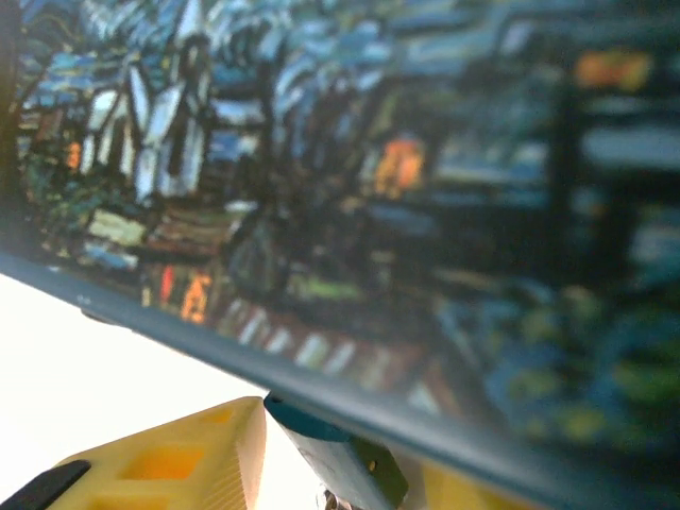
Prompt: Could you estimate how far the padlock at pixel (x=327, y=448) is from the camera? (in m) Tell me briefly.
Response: The z-distance from the camera to the padlock at pixel (x=327, y=448) is 0.074 m.

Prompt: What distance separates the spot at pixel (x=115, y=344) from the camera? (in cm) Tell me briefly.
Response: The distance between the lens and the spot at pixel (x=115, y=344) is 16.6 cm.

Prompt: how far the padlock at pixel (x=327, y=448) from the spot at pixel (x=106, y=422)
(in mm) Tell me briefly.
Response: Straight-line distance, the padlock at pixel (x=327, y=448) to the spot at pixel (x=106, y=422): 130 mm.

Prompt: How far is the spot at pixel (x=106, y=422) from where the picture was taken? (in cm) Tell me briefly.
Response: In camera coordinates, the spot at pixel (x=106, y=422) has a depth of 16.3 cm.

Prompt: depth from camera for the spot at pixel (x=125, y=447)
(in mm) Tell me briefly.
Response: From the lens, the spot at pixel (x=125, y=447) is about 69 mm away.

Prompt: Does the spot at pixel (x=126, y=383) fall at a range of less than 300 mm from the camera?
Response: Yes

